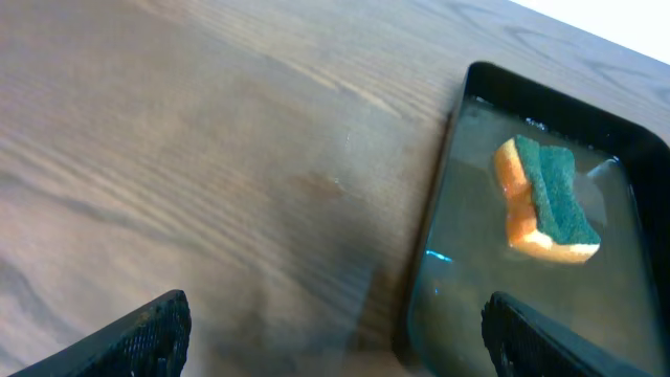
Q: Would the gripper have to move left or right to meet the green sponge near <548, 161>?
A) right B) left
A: A
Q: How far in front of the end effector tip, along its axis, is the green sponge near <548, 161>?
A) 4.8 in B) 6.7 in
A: B
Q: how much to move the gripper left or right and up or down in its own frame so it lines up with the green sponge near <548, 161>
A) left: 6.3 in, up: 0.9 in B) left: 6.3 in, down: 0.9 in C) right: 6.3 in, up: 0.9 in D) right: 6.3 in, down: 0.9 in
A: D
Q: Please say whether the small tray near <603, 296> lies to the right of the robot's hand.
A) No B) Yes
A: B
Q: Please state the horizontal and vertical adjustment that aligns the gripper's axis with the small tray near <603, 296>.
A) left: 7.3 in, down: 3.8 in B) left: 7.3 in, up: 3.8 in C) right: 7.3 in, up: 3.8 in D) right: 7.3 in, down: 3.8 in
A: D
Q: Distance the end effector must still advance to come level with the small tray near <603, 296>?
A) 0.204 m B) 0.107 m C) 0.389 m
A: B
